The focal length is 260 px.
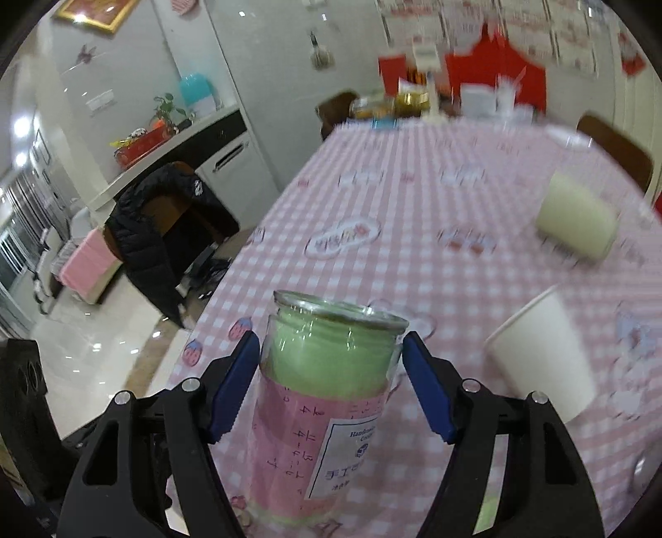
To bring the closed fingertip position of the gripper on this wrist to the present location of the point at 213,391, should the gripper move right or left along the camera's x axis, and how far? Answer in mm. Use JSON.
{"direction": "left", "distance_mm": 40}

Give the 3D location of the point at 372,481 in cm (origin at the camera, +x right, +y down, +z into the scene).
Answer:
(3.1, 15.0, 13.4)

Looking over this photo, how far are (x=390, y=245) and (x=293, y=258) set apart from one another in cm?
11.9

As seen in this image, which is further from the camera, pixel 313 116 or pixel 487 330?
pixel 313 116

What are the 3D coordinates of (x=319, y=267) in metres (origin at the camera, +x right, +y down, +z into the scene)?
(-0.011, -0.004, 0.295)

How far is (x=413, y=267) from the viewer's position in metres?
0.26

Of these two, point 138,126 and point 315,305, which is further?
point 138,126

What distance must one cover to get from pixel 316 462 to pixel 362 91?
128.5cm

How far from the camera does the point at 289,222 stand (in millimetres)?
374

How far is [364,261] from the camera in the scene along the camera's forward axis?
283 mm

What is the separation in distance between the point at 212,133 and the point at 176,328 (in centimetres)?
112.2

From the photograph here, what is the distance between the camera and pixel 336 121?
0.68m

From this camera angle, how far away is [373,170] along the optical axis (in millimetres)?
428

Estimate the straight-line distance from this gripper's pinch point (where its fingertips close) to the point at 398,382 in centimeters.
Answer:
9.3

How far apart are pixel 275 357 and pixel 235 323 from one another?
0.19 m

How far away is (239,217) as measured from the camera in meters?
1.29

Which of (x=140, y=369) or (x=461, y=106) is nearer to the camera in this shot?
(x=461, y=106)

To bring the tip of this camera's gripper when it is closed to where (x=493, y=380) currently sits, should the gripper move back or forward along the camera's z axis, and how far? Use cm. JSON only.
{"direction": "forward", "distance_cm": 3.0}

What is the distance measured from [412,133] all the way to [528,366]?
57.7cm

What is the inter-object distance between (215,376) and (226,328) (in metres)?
0.20

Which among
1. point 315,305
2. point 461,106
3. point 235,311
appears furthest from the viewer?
point 461,106

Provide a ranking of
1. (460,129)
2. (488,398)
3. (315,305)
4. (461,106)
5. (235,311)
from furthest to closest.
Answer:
(461,106) > (460,129) > (235,311) > (315,305) > (488,398)

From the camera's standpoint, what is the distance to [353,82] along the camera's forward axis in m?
0.95

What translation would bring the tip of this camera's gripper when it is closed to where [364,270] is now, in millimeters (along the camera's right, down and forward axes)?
(37, -37, 145)

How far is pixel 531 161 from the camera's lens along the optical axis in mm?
356

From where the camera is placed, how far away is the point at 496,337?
0.14 metres

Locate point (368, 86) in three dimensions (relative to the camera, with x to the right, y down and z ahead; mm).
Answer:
(182, -846, 947)
